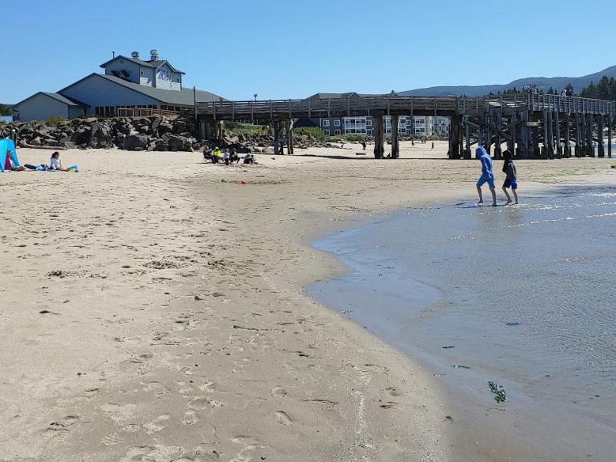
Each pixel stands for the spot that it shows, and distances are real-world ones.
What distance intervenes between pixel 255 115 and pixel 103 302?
3991 cm

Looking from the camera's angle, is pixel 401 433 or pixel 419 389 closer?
pixel 401 433

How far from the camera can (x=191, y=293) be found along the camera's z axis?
7771 mm

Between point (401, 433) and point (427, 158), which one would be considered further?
point (427, 158)

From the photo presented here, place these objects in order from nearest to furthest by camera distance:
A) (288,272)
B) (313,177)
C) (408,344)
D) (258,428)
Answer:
(258,428) → (408,344) → (288,272) → (313,177)

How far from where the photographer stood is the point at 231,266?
379 inches

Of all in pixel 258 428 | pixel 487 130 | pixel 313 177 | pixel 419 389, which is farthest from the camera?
pixel 487 130

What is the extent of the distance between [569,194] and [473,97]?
23983mm

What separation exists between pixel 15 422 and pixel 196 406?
1118 millimetres

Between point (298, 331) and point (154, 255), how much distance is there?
12.7 feet

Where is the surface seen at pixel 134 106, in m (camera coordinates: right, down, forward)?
(-15.29, -11.05, 57.17)

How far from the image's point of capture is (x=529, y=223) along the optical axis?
604 inches

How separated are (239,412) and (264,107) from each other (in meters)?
41.8

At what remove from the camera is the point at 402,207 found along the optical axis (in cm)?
1909

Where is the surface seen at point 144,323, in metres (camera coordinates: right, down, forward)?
(-1.59, 0.90, 6.36)

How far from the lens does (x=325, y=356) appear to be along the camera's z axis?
581cm

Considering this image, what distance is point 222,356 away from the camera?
5.56m

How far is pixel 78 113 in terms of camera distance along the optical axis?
5800 centimetres

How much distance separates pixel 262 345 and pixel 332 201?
14.5 meters

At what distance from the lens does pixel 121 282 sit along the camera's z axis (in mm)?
7862

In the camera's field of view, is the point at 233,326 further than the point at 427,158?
No

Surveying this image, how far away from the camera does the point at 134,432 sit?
13.2 feet

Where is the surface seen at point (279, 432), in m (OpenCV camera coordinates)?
(-0.18, 1.29, 4.17)
